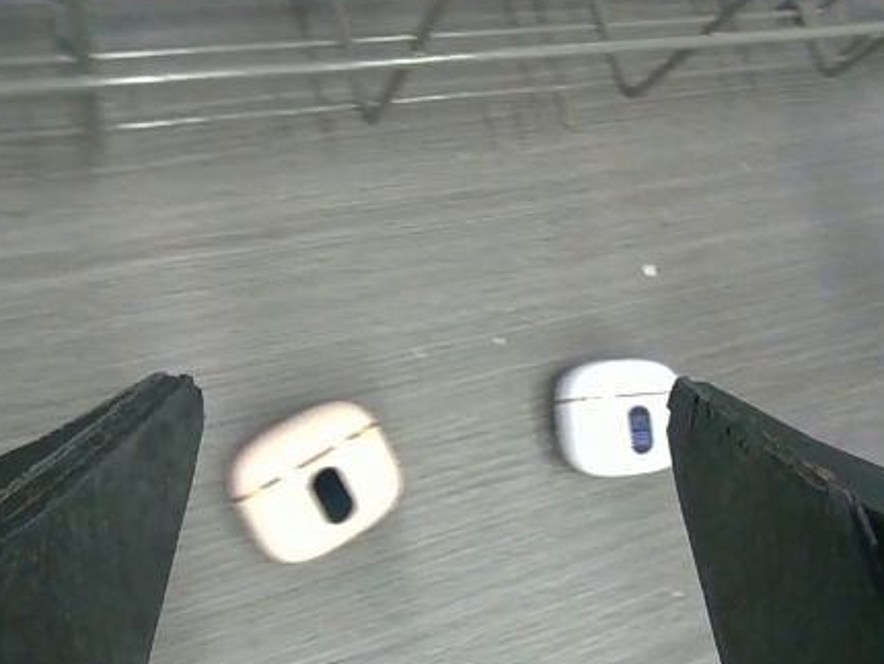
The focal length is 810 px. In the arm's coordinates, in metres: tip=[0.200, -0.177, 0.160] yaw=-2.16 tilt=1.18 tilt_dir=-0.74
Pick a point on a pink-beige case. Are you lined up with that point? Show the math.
Pink-beige case: pixel (315, 482)
Going straight down, the gripper lands at: (313, 459)
Gap right in the picture ≈ 0.001 m
Gap up in the picture ≈ -0.007 m
Picture right, in the arm's axes = (cos(yaw), sin(yaw)) = (cos(-2.16), sin(-2.16)) = (-0.556, -0.831)
Picture up, in the arm's axes = (-sin(yaw), cos(yaw)) = (0.831, -0.556)
Move = gap right * picture right + gap up * picture up = 0.001 * (-0.556, -0.831) + (-0.007) * (0.831, -0.556) = (-0.006, 0.003) m
Goal = tip + move = (0.200, -0.177) + (-0.006, 0.003) = (0.194, -0.174) m
Length of the move = sqrt((-0.006)^2 + 0.003^2) = 0.007 m
Lined up (within 0.02 m)? 0.007 < 0.02, so yes
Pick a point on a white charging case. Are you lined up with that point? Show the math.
White charging case: pixel (615, 416)
Going straight down, the gripper lands at: (313, 459)
Gap right in the picture ≈ 0.113 m
Gap up in the picture ≈ 0.019 m
Picture right, in the arm's axes = (cos(yaw), sin(yaw)) = (cos(-2.16), sin(-2.16)) = (-0.556, -0.831)
Picture up, in the arm's axes = (-sin(yaw), cos(yaw)) = (0.831, -0.556)
Move = gap right * picture right + gap up * picture up = 0.113 * (-0.556, -0.831) + 0.019 * (0.831, -0.556) = (-0.047, -0.104) m
Goal = tip + move = (0.200, -0.177) + (-0.047, -0.104) = (0.153, -0.281) m
Length of the move = sqrt((-0.047)^2 + (-0.104)^2) = 0.114 m
Lined up (within 0.02 m)? 0.114 >= 0.02, so no
